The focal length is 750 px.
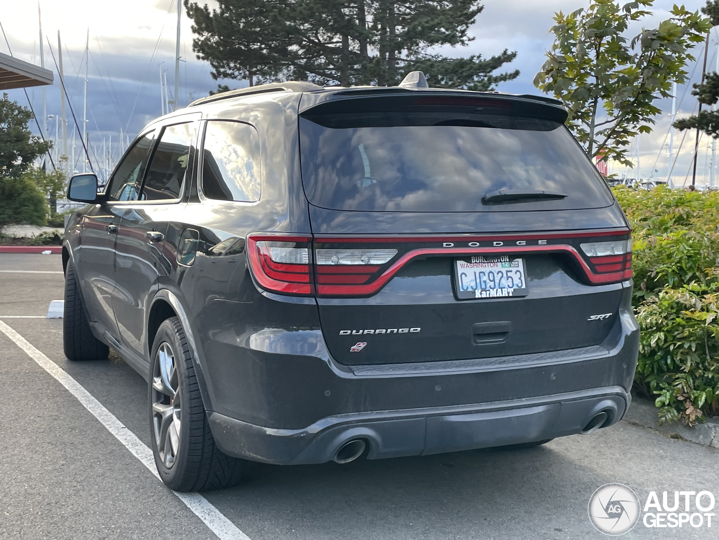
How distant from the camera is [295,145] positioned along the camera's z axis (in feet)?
10.1

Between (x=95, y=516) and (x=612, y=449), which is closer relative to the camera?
(x=95, y=516)

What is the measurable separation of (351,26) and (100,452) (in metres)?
22.6

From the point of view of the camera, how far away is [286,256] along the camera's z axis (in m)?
2.88

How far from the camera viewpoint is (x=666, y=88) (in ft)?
27.5

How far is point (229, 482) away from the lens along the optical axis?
358 centimetres

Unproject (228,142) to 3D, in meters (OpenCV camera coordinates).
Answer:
(-0.63, -0.61, 3.59)

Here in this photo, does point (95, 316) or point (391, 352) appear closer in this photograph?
point (391, 352)

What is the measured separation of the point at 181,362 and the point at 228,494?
725 millimetres

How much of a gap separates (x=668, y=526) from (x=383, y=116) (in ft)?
7.56

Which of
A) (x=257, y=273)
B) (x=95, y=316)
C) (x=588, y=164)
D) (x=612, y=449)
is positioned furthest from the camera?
(x=95, y=316)

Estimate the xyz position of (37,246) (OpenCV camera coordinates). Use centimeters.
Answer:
(-785, -58, 1819)

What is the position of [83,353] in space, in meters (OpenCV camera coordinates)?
(-2.27, 0.69, 6.15)

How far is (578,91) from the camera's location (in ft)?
27.8

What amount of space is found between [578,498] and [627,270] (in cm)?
118

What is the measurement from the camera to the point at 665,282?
17.9 ft

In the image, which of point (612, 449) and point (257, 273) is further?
point (612, 449)

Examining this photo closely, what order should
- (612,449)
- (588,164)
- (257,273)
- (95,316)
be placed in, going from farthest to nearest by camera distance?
(95,316) → (612,449) → (588,164) → (257,273)

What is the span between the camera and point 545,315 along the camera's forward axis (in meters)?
3.19

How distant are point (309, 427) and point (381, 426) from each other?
11.2 inches

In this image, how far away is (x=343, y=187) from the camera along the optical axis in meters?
2.99

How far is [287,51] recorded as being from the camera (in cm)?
2634

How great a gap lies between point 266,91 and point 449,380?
5.42ft
